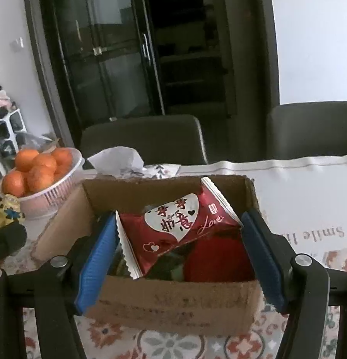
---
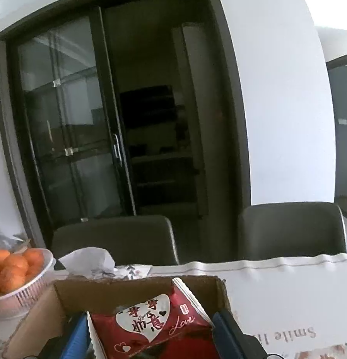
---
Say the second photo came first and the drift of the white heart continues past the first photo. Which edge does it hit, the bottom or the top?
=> The top
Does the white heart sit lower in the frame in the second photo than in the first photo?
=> Yes
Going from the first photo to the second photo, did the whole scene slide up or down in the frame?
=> Down
